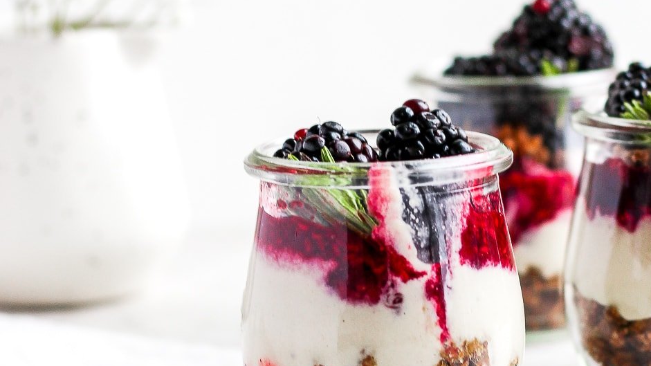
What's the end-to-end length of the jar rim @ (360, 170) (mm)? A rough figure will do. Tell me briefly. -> Around 66 millimetres, longest side.
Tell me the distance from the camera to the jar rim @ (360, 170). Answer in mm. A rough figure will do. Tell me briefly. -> Around 506 millimetres.
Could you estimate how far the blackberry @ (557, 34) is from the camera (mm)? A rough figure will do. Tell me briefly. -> 657 millimetres.
